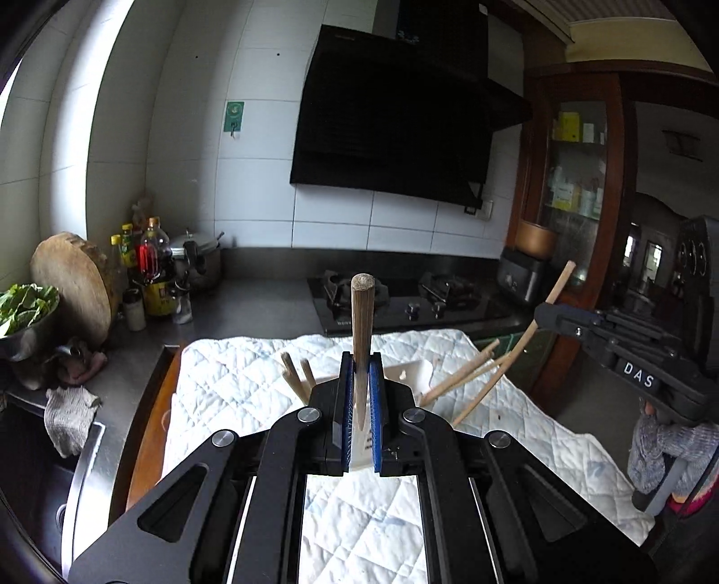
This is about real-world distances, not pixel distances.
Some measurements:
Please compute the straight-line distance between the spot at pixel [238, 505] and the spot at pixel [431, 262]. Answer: 132.7 centimetres
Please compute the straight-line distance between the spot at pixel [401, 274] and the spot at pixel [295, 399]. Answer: 91.2 centimetres
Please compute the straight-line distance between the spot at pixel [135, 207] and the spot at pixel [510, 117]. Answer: 151.0 centimetres
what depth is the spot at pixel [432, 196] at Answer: 113.6 centimetres
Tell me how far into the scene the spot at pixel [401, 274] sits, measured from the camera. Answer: 128.3 centimetres
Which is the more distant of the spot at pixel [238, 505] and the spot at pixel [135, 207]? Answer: The spot at pixel [135, 207]
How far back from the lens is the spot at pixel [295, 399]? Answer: 46.7 centimetres
